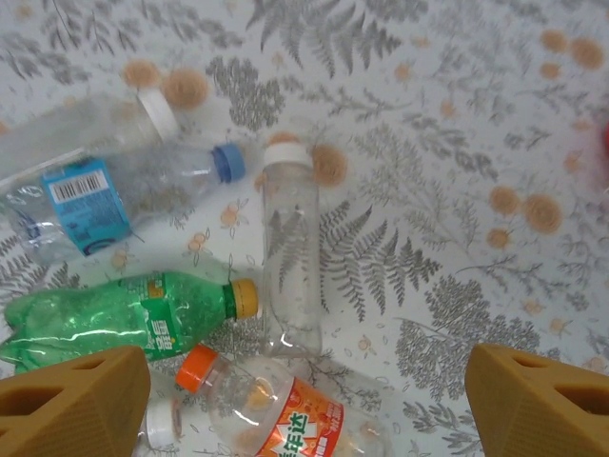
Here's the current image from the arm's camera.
(1) To guard the orange label at (285, 409) against a sideways collision with the blue label at (90, 205), on which side of the orange label at (285, 409) should a bumper go, left or right?
Solution: left
(2) If the arm adds an item to the left end of the row formed by the blue label at (90, 205) and the yellow cap at (245, 298), which one does it go next to, the yellow cap at (245, 298) or the blue label at (90, 205)?
Solution: the blue label
